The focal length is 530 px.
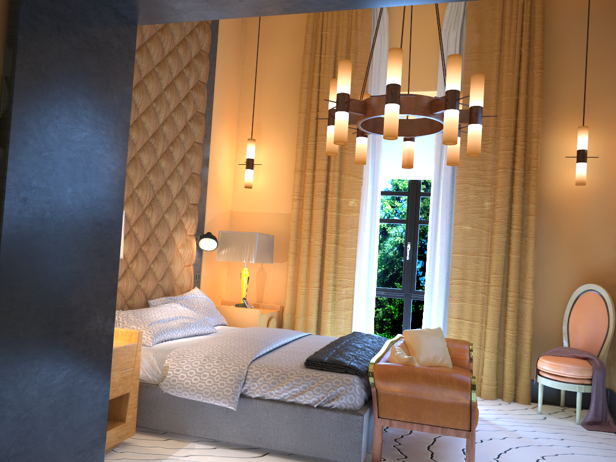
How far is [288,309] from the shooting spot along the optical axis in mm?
5585

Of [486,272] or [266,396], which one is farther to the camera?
[486,272]

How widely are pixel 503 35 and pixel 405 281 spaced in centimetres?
260

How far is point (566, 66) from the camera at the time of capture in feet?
16.8

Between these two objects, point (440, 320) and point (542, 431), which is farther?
point (440, 320)

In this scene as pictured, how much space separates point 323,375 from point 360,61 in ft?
11.8

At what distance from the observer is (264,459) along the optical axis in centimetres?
314

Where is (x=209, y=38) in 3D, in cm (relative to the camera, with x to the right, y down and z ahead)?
(-95, -195, 511)

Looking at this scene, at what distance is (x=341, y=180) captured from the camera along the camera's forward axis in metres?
5.54

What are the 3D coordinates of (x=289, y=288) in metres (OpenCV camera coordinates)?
(-0.20, 0.48, 5.59)

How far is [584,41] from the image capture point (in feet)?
16.7

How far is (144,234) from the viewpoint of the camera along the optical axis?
4.28m

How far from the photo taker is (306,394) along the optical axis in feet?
10.3

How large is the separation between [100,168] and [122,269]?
2.17 metres

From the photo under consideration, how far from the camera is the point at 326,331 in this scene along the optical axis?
17.8ft

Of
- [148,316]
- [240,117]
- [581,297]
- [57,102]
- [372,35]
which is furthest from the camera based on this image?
[240,117]

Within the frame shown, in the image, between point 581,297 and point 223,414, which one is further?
point 581,297

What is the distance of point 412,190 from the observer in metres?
5.70

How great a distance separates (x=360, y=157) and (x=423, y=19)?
2.39m

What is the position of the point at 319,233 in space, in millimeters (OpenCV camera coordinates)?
(115, -94, 5498)

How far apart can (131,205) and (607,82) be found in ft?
14.5

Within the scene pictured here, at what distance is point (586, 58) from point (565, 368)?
9.19 ft

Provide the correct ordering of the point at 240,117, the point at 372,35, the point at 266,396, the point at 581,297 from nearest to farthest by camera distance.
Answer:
the point at 266,396 → the point at 581,297 → the point at 372,35 → the point at 240,117
